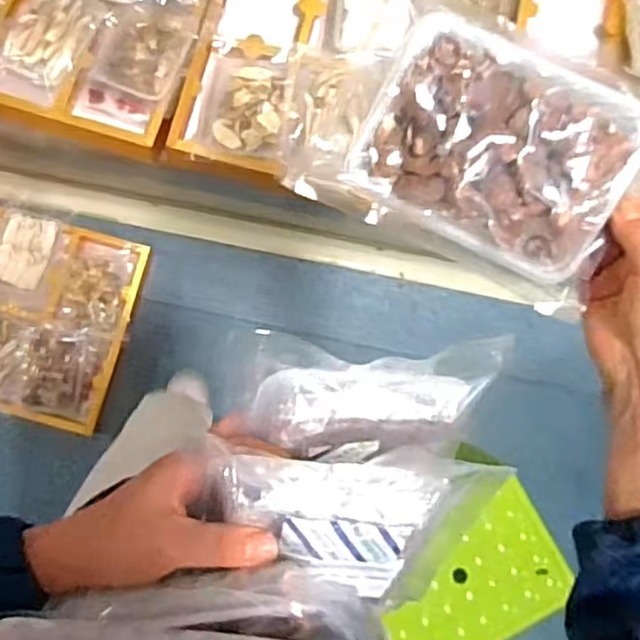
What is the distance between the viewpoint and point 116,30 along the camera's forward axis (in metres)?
0.915

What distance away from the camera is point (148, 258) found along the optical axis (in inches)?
49.63

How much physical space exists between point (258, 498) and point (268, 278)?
1065mm

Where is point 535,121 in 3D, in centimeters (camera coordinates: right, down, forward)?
(12.9, -12.4, 42.4)

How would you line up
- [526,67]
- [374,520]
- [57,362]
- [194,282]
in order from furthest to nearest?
[194,282] → [57,362] → [526,67] → [374,520]

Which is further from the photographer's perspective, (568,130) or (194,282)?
(194,282)

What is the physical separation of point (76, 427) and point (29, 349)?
17.5 centimetres

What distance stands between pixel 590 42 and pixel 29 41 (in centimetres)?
84.5

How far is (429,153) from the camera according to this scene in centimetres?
44.2

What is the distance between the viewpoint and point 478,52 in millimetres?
425

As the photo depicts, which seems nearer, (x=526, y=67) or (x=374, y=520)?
(x=374, y=520)

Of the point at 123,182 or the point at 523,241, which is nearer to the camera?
the point at 523,241

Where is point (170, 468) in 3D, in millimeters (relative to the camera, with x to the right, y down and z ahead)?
(-83, 80, 360)

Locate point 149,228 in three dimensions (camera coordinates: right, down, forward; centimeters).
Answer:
(-36.0, -19.2, 133.2)

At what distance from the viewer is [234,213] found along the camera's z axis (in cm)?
135.4

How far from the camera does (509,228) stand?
45.0 centimetres

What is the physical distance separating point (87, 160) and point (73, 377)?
1.440 feet

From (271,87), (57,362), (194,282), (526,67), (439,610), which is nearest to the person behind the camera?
(526,67)

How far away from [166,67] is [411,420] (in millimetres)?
717

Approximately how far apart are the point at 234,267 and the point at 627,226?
3.297 feet

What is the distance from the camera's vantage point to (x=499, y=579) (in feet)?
3.504

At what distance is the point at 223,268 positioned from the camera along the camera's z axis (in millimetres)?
1367

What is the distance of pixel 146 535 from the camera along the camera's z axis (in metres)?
0.347
